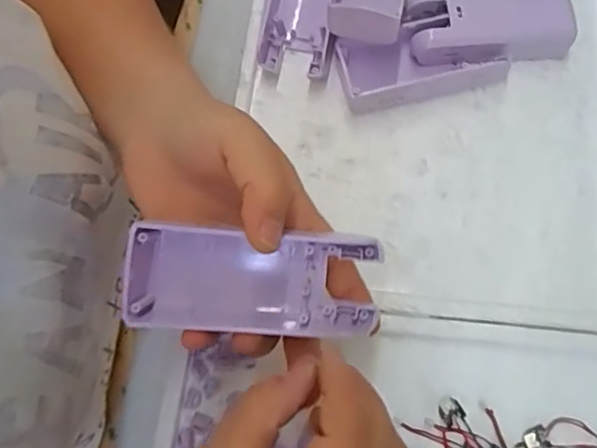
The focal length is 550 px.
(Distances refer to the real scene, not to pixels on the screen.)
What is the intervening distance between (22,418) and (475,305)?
0.743ft

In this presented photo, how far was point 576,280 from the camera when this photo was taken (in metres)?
0.319

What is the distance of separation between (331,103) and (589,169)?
17.3 cm

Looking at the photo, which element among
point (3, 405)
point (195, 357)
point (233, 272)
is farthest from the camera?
point (195, 357)

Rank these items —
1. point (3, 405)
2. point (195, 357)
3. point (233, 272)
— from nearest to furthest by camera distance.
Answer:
point (3, 405), point (233, 272), point (195, 357)

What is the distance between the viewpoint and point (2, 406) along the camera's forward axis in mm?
232

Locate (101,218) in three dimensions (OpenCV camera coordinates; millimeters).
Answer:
(-98, -4, 297)

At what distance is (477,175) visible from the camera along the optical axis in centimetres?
34.1

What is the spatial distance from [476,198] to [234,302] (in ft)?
0.546

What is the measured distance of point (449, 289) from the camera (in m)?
0.325

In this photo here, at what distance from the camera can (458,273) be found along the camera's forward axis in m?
0.328

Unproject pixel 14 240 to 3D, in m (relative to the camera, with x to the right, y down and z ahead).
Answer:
(-0.114, 0.005, 0.244)

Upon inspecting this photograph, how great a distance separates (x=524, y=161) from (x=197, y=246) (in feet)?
0.692

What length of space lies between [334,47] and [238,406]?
0.718 feet

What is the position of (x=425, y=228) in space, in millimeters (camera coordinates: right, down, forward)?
(80, 3, 338)

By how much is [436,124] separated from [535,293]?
122mm

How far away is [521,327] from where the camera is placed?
31.6cm

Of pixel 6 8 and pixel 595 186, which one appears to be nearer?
pixel 6 8

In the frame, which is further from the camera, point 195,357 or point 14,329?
point 195,357

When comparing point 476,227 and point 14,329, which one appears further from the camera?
point 476,227

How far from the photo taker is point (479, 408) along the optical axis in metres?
0.314

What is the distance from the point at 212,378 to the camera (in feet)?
1.087

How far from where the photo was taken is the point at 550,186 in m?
0.335
